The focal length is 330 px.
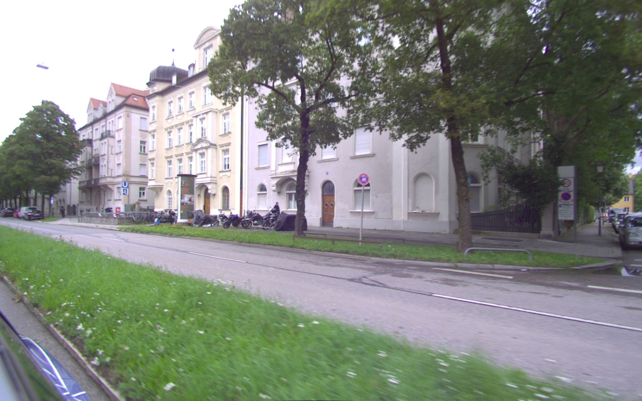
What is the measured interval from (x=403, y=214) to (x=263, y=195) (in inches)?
536

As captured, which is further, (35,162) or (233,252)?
(35,162)

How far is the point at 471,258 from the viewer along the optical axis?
9.46 meters

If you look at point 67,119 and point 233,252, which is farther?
point 67,119

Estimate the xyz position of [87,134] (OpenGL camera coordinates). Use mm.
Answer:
(-43615, 12105, -63692)

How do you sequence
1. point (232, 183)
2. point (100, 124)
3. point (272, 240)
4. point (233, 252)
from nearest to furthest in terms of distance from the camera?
point (233, 252) < point (272, 240) < point (232, 183) < point (100, 124)

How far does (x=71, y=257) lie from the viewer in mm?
7345

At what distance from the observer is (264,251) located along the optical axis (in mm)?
12773

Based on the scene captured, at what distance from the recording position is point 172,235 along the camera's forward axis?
1911 centimetres

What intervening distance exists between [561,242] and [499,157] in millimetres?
4609

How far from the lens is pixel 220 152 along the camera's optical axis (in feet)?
111

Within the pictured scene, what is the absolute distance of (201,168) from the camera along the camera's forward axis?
35.6 meters

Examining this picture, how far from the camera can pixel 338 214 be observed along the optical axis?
23.7 metres

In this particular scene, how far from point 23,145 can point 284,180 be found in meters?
56.6

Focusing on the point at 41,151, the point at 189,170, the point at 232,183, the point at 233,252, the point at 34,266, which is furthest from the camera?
the point at 41,151

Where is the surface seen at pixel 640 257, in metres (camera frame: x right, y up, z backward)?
(11.15, -1.95, -11.44)

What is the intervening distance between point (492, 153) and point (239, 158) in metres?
21.8

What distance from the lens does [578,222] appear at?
1488 cm

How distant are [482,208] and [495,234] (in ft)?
6.74

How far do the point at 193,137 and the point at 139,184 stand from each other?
22.0 metres

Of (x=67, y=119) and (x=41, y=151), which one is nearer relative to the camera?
(x=41, y=151)

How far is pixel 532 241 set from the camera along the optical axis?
596 inches

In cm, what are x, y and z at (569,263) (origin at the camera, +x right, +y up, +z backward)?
(710, -175, -932)
